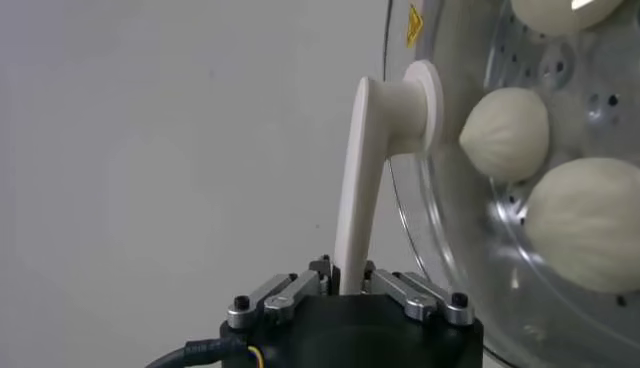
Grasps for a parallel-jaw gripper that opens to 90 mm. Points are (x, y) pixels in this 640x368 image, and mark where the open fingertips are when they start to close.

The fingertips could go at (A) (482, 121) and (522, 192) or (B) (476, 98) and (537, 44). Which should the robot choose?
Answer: A

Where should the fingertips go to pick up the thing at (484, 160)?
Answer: [[506, 81], [507, 187]]

